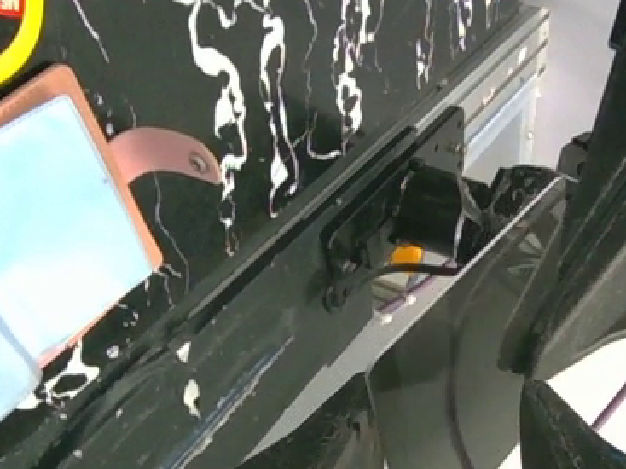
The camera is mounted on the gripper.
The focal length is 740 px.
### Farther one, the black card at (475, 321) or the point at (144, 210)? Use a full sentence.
Of the black card at (475, 321) and the point at (144, 210), the more distant from the viewpoint is the point at (144, 210).

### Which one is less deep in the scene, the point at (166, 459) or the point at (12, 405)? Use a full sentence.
For the point at (166, 459) versus the point at (12, 405), closer to the camera is the point at (12, 405).

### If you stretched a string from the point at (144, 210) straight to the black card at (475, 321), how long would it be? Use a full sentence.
Between the point at (144, 210) and the black card at (475, 321), the distance is 235 mm.

